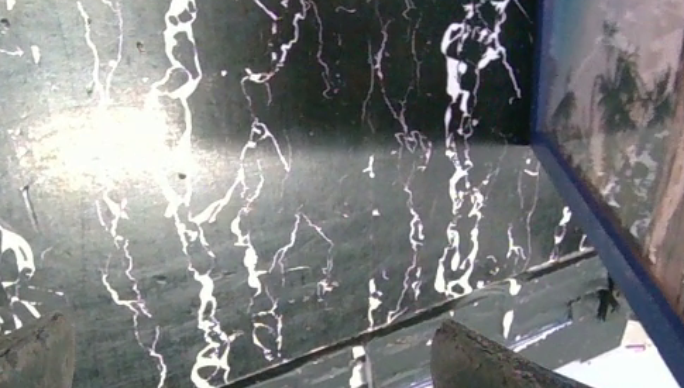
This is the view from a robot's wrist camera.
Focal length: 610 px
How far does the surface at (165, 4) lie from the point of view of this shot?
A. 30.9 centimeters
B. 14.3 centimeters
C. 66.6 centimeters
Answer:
A
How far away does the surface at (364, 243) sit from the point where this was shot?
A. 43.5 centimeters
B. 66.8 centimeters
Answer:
A
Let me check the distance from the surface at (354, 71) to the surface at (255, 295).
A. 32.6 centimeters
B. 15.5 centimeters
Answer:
B
